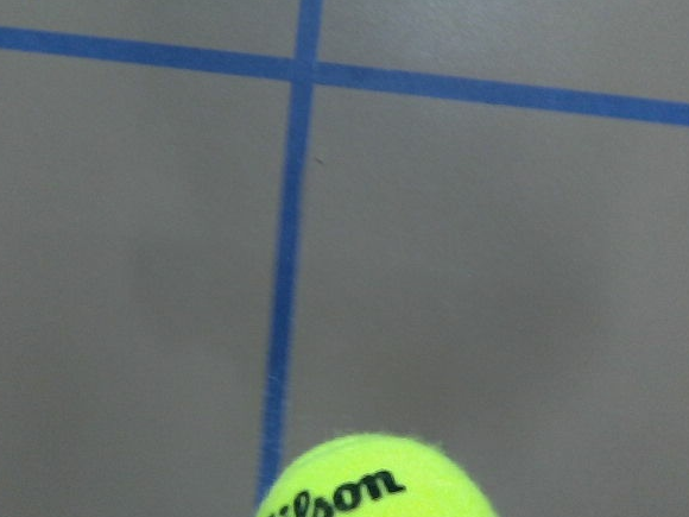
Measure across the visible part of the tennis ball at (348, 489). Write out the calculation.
Real size ≈ 5.3 cm
Edge pixels: (271, 489), (478, 489)
Size in the image = 478 − 271 = 207 px
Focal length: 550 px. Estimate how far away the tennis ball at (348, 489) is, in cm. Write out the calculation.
Depth = focal length × real size ÷ size in the image = 550 × 5.3 ÷ 207 = 14.1 cm
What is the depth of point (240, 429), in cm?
24.7
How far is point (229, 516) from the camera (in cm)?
24.7
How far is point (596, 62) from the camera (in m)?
0.24
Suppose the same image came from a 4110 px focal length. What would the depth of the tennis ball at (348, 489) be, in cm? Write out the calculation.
Depth = focal length × real size ÷ size in the image = 4110 × 5.3 ÷ 207 = 105.2 cm
